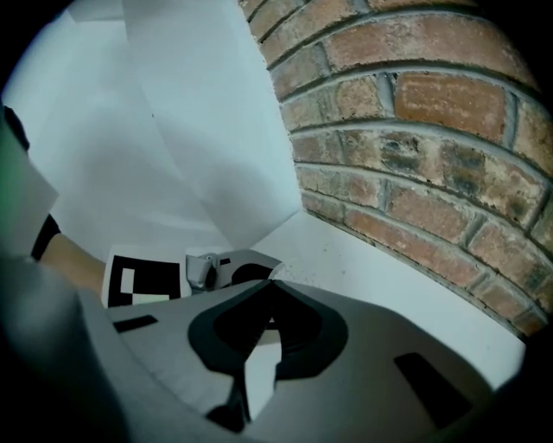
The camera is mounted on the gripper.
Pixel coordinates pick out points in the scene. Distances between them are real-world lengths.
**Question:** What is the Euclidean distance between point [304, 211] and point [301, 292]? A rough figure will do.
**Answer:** Approx. 24 centimeters.

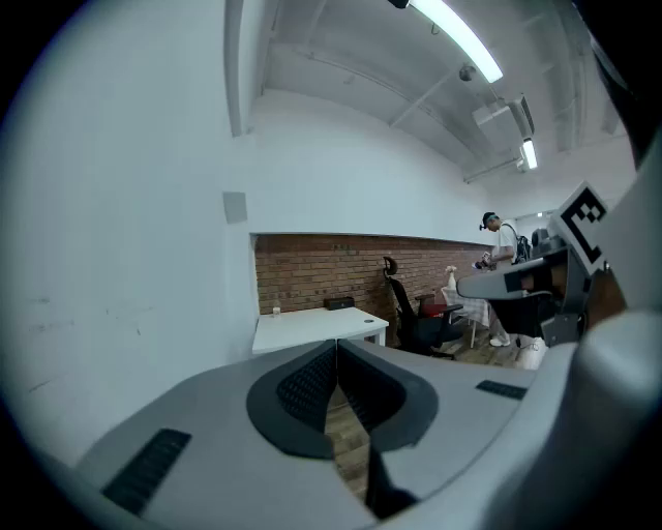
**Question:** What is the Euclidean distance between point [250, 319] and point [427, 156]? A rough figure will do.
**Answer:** Approx. 311 centimeters.

